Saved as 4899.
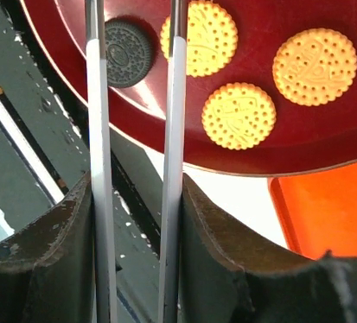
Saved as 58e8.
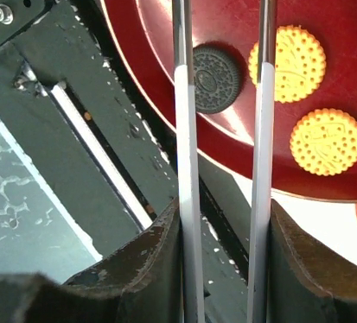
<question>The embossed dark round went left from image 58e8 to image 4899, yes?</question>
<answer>Yes</answer>
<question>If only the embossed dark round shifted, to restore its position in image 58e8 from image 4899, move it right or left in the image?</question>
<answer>Right</answer>
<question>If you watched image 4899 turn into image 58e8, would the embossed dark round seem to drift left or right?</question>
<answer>Right</answer>
